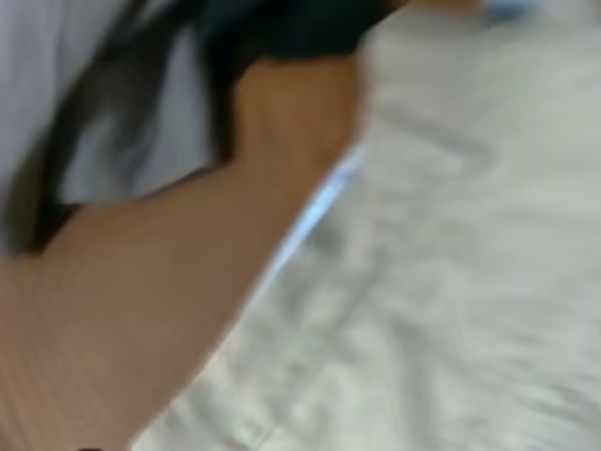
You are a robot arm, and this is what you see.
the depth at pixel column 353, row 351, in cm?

I'd estimate 29.9 cm.

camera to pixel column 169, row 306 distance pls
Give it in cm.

About 33.9 cm from the camera.

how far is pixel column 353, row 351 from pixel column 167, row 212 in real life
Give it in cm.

roughly 11.5 cm

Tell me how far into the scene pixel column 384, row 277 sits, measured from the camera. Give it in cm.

It's roughly 30.1 cm from the lens.

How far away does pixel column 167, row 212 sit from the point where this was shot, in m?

About 0.351 m.

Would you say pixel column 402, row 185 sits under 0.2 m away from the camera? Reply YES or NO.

NO

